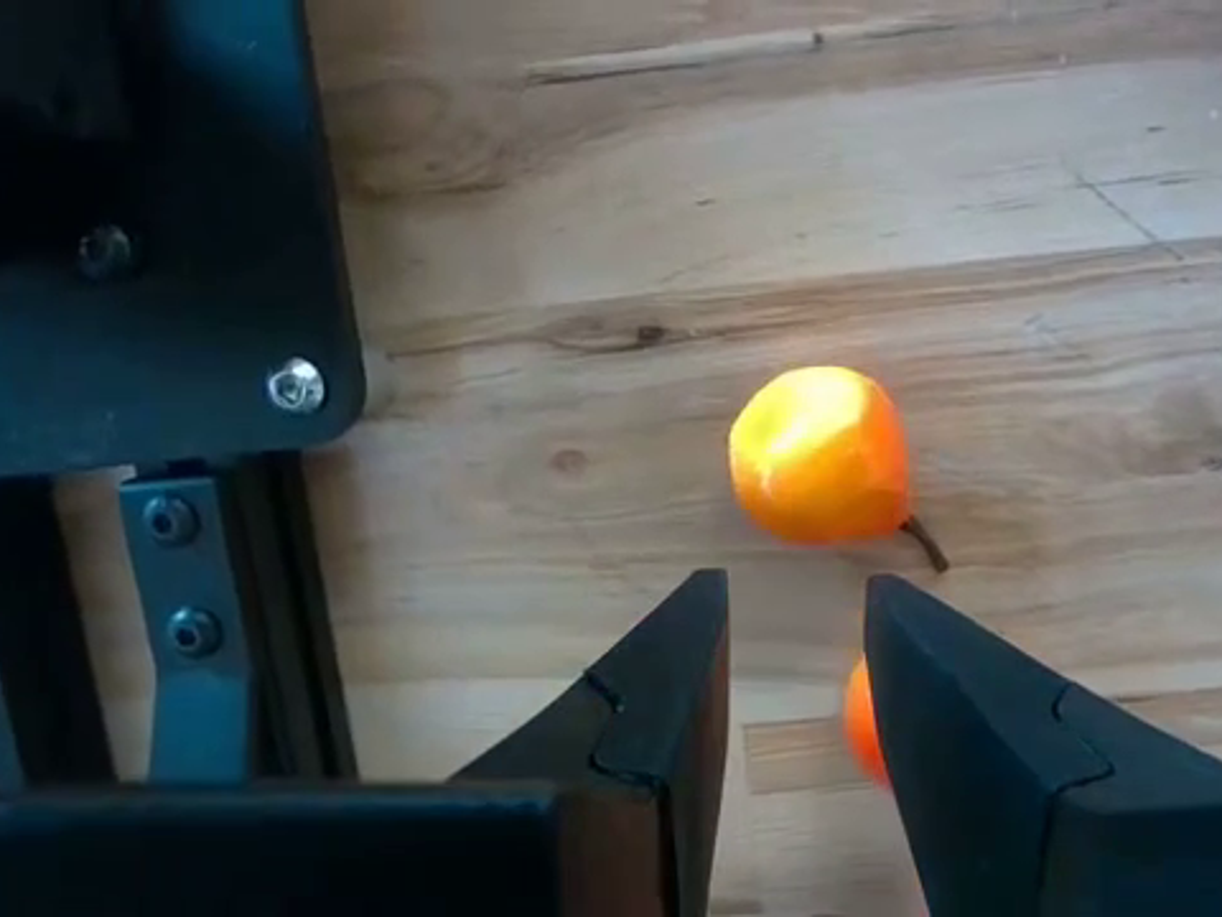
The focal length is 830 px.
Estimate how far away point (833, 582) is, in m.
0.17
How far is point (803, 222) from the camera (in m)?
0.15
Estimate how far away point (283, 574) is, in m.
0.16
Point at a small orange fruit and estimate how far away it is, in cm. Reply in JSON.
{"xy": [815, 441], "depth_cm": 13.3}
